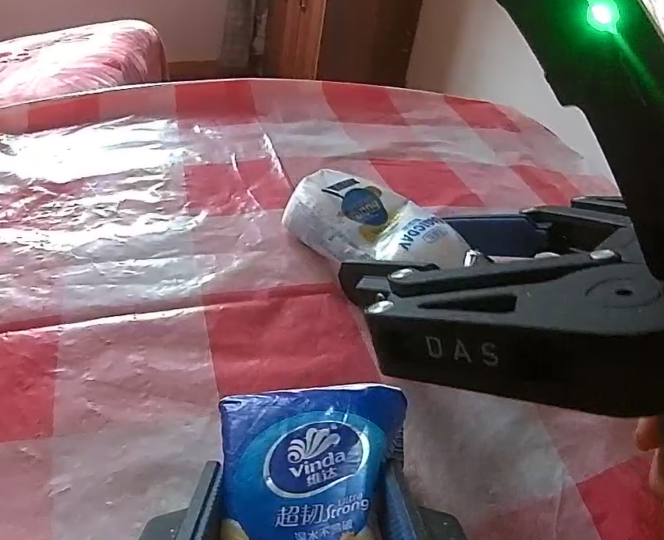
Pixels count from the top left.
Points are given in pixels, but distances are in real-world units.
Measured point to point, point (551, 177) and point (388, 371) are 282 mm apart.
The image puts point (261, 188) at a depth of 252 mm.
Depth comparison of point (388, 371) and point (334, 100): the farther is point (334, 100).
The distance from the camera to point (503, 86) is 1050 mm.
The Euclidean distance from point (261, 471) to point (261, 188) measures 174 mm.
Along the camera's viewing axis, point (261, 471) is 105 mm out.
